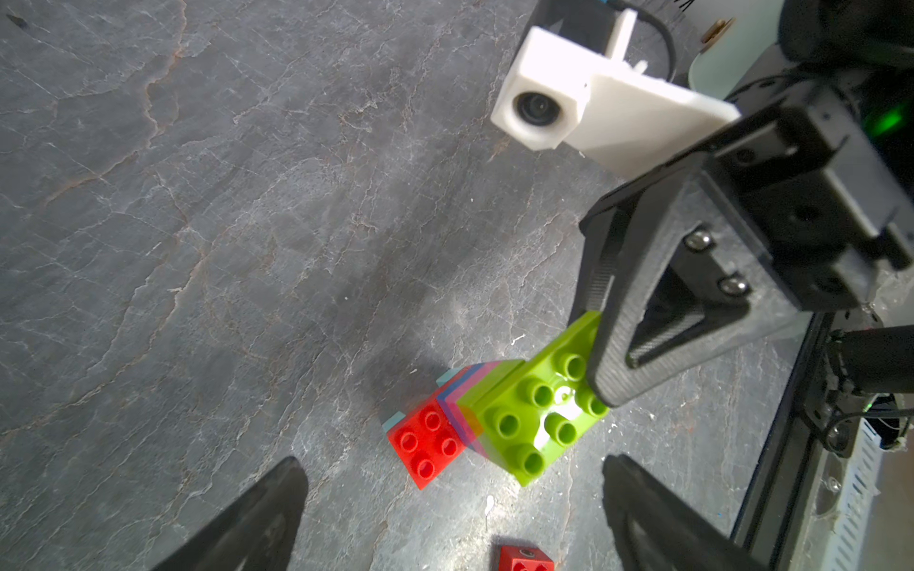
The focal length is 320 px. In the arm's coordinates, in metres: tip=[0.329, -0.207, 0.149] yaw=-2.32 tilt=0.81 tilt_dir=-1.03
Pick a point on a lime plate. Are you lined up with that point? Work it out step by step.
Lime plate: at (533, 419)
Where the gripper would land, going straight down: (410, 434)
Gap right in the picture ≈ 0.033 m
Gap up in the picture ≈ 0.012 m
Picture right, in the arm's axes = (cos(yaw), sin(yaw)) = (cos(-2.32), sin(-2.32)) = (-0.681, -0.732)
Picture up, in the arm's axes = (-sin(yaw), cos(yaw)) = (0.732, -0.681)
Move = gap right × picture right + gap up × picture up = 0.033 × (-0.681, -0.732) + 0.012 × (0.732, -0.681) = (-0.014, -0.032) m
Target = tip + move = (0.329, -0.207) + (-0.014, -0.032) = (0.315, -0.239) m
Length of the move = √((-0.014)² + (-0.032)²) = 0.035 m
Lined up (within 0.02 m)? 0.035 ≥ 0.02, so no
